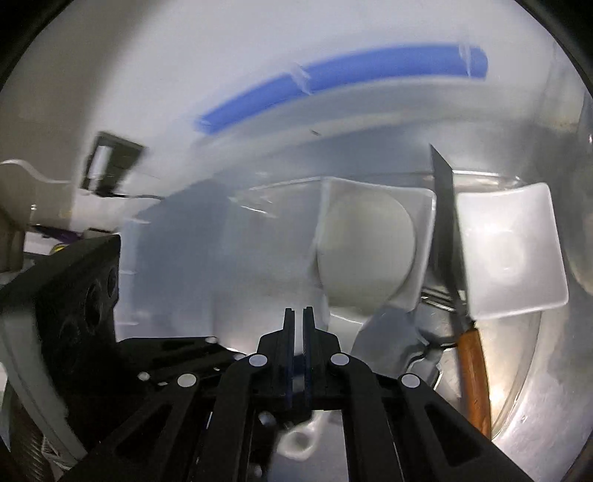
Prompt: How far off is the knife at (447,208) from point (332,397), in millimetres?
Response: 183mm

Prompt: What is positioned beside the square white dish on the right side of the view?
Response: A knife with a wooden handle lies next to the square white dish.

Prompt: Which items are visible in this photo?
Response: The photo shows a black gripper, a knife with a wooden handle, white dishes, a clear plastic container, a metal utensil and a blue strip.

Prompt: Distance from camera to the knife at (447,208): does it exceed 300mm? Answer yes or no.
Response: No

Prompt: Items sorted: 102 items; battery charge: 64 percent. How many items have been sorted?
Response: 102 items.

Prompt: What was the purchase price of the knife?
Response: The photo cannot show its price.

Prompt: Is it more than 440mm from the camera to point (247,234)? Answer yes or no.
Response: No

